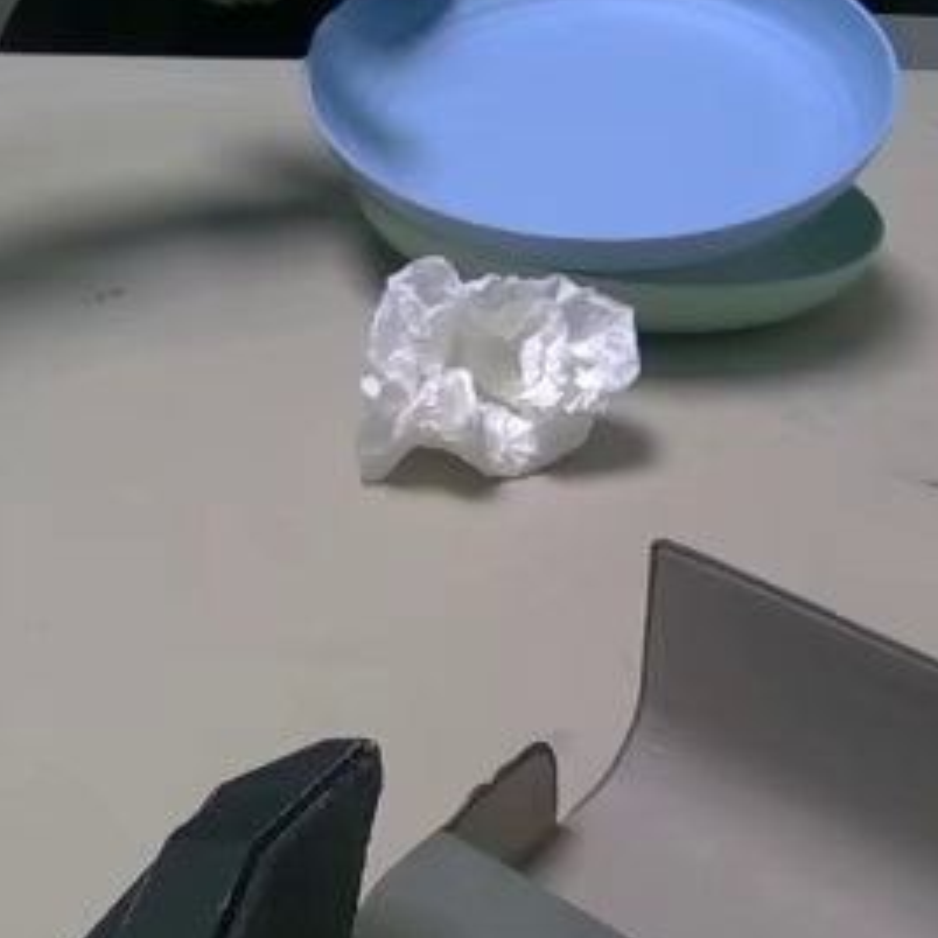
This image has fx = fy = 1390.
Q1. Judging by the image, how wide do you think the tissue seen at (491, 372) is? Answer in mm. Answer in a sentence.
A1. The breadth of the tissue seen at (491, 372) is about 70 mm.

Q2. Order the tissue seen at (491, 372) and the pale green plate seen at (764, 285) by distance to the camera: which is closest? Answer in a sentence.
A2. Of the tissue seen at (491, 372) and the pale green plate seen at (764, 285), the camera is closer to the tissue.

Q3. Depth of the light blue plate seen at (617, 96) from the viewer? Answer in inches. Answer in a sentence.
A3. From the lens, the light blue plate seen at (617, 96) is about 19.9 in away.

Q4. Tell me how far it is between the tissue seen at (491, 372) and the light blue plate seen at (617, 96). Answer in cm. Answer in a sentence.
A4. The estimated distance from the light blue plate seen at (617, 96) to the tissue seen at (491, 372) is 19.1 cm.

